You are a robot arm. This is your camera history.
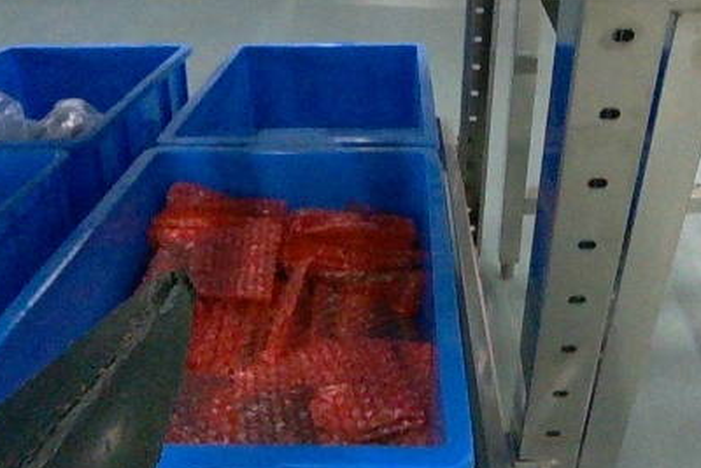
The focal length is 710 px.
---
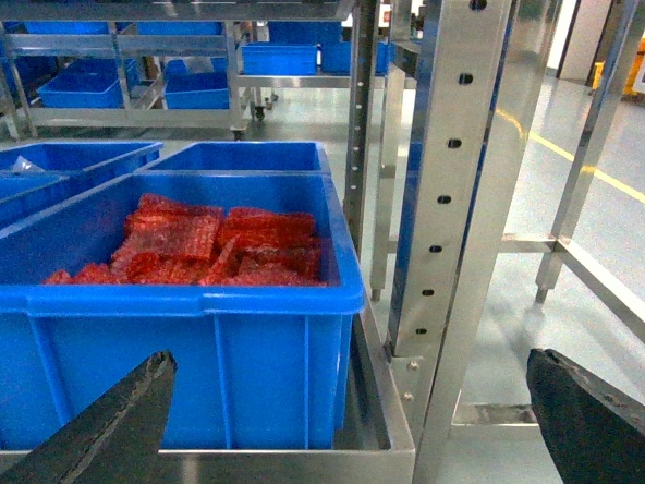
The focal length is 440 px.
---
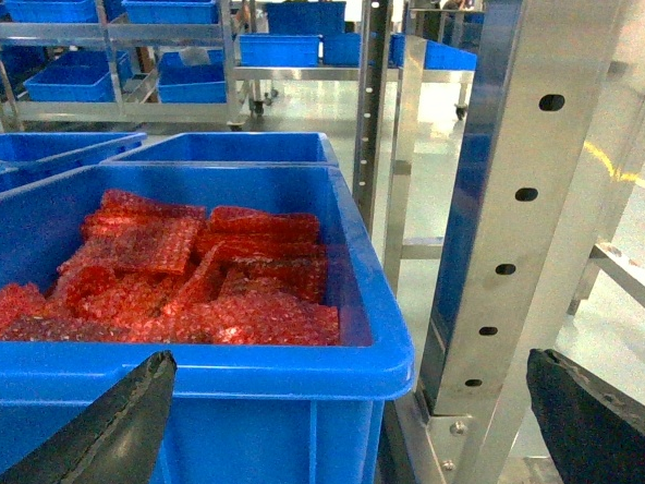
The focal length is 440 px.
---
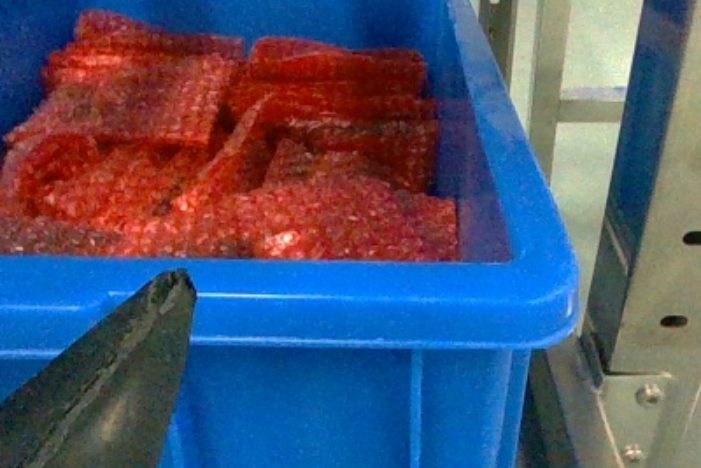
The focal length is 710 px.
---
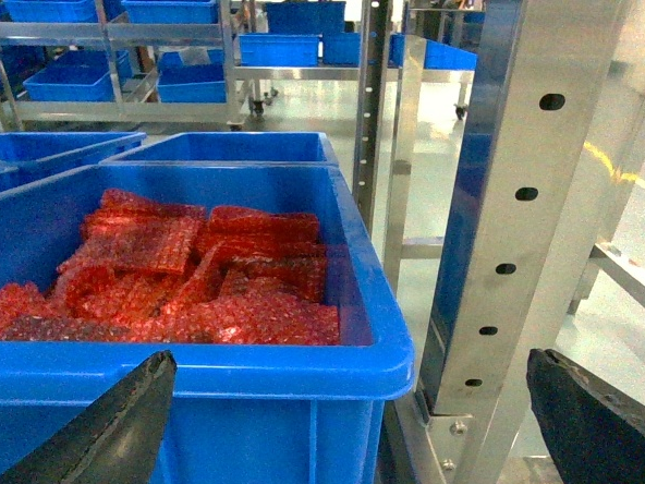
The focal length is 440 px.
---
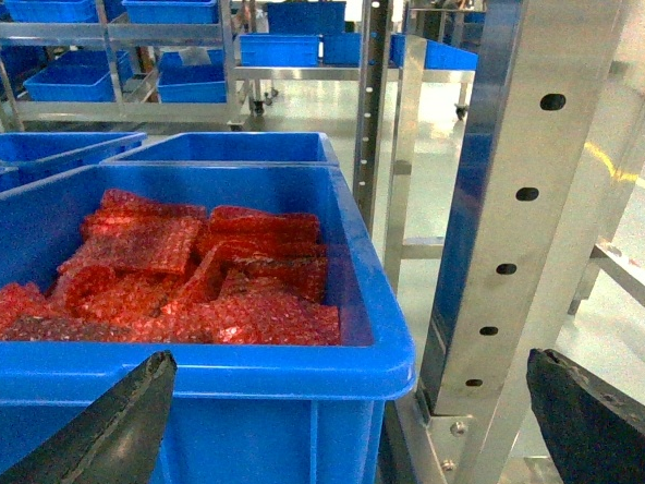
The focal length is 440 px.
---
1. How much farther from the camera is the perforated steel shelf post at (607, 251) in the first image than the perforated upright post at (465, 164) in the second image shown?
0.103 m
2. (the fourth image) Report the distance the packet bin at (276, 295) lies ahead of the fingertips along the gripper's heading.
Roughly 0.053 m
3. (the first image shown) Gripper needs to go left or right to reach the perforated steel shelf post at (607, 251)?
Right
